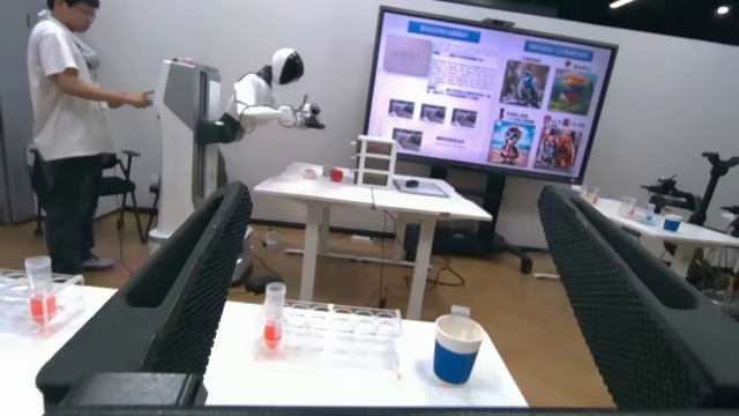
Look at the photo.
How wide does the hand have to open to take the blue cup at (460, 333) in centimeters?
6.5
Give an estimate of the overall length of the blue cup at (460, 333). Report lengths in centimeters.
10.4
